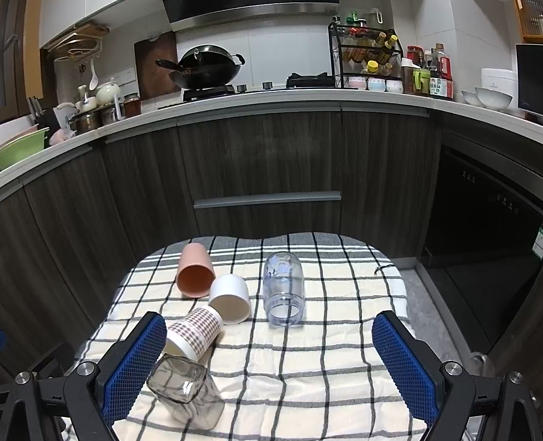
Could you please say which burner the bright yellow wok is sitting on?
The wok on the stove is actually black, not bright yellow, and it sits toward the left side of the cooking area.
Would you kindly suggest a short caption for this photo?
Gripper facing a kitchen table
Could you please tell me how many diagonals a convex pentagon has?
A convex pentagon has five diagonals.
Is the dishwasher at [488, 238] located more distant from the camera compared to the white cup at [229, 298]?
yes
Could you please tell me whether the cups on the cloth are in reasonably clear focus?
Yes, the cups on the cloth look reasonably sharp and clear.
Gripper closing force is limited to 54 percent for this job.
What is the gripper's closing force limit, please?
54 percent
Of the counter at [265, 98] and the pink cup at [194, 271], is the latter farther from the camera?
no
